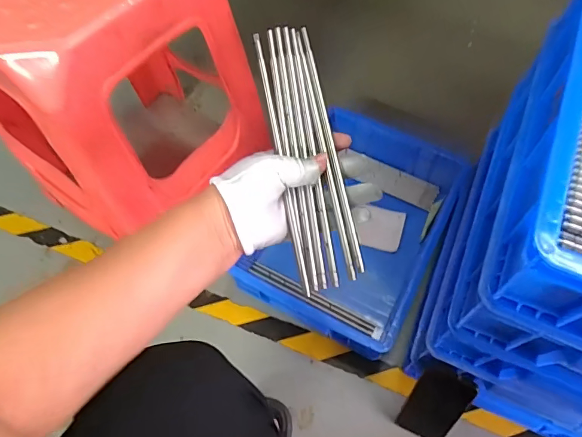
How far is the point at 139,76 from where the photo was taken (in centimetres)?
93.1

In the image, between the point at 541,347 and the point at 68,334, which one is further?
the point at 541,347

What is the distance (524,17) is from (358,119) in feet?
1.876

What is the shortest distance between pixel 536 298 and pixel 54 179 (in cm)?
71.7

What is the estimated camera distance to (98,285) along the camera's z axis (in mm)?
297

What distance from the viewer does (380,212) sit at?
831mm

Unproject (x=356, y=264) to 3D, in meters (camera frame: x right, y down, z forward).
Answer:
(0.058, 0.040, 0.363)

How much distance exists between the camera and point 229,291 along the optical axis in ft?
2.583

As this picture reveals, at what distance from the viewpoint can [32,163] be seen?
0.725 metres

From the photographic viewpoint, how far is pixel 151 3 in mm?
500

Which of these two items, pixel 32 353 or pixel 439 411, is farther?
pixel 439 411

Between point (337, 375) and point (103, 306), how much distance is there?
1.706 ft

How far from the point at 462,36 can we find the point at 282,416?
1.049 meters

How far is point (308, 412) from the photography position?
68.8 centimetres

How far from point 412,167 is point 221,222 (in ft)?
1.942

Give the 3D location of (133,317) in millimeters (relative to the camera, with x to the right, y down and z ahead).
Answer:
(-109, 69, 303)

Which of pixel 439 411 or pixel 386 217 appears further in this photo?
pixel 386 217

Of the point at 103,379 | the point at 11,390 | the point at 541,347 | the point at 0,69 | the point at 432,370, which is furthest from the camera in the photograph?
the point at 432,370

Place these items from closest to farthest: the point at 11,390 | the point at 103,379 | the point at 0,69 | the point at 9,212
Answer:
the point at 11,390, the point at 103,379, the point at 0,69, the point at 9,212

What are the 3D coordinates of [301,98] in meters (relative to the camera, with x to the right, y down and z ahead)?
(0.011, -0.115, 0.400)

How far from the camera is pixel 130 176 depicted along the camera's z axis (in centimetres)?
60.3

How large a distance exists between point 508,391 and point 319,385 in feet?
1.023

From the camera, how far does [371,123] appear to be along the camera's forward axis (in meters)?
0.794
